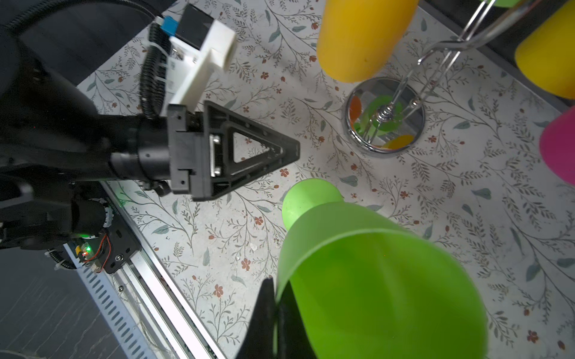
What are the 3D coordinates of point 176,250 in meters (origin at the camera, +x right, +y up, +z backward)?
(-0.184, -0.130, -0.371)

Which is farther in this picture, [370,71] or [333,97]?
[333,97]

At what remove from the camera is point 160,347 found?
343 mm

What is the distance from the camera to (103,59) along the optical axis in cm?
48.6

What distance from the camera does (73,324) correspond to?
35.9 centimetres

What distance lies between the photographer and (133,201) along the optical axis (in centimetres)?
39.3

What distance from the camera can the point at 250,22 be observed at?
1.462ft

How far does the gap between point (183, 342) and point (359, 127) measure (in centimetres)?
46.6

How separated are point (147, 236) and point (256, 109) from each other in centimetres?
30.9

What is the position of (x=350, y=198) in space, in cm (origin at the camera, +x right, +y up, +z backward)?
(13.3, -4.0, -36.5)

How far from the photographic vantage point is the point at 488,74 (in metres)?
0.386

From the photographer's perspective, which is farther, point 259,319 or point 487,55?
point 487,55

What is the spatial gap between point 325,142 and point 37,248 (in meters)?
0.465

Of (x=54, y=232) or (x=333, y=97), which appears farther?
(x=333, y=97)

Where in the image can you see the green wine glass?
[373, 280]

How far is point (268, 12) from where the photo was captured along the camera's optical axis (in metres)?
0.447

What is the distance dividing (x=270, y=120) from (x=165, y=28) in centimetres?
24.7

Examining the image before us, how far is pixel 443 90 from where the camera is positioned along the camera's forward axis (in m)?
0.387
